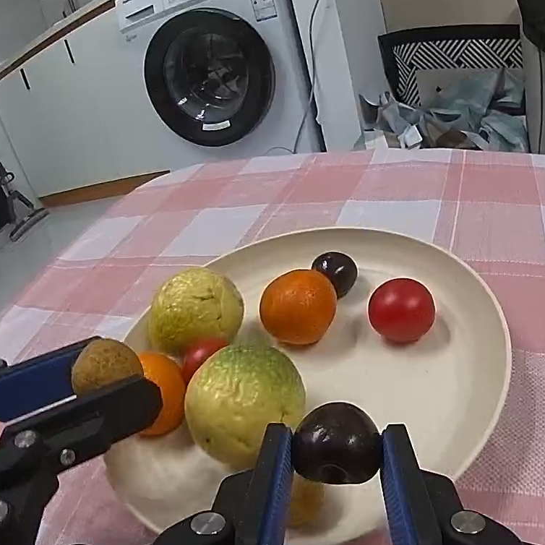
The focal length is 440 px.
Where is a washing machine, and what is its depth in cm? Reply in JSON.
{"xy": [213, 71], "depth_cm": 137.5}
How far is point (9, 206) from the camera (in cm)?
212.1
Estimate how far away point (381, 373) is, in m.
0.203
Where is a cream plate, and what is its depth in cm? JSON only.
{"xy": [473, 295], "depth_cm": 20.1}
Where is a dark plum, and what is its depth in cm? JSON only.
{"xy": [337, 444], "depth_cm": 11.1}
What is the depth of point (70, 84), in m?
1.572
